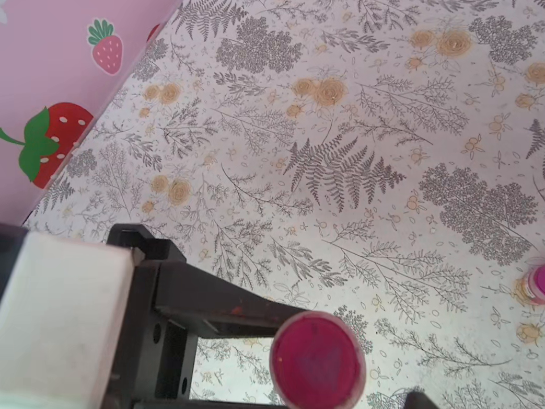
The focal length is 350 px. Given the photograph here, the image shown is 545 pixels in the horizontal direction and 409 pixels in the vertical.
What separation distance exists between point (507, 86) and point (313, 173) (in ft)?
0.852

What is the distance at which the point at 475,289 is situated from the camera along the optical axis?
386mm

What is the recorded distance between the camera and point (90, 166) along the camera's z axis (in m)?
0.615

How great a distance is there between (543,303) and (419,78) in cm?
29.3

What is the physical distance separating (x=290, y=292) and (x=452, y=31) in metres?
0.402

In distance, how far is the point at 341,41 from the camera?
548mm

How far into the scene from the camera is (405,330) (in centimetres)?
39.0

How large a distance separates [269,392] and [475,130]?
1.269ft

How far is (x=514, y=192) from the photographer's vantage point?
410 millimetres

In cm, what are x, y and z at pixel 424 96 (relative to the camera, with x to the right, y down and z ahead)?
(20.0, -13.3, 48.0)

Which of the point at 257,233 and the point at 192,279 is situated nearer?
the point at 192,279

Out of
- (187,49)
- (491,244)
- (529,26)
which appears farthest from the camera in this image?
(187,49)

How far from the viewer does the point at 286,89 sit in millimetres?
545

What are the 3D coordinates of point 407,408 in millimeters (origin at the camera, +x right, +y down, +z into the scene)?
(36, 50, 93)

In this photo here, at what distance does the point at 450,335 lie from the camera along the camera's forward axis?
1.235 feet

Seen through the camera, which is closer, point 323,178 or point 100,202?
point 323,178

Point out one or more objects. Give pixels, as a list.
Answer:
- jar [316, 364]

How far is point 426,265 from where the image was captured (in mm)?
407
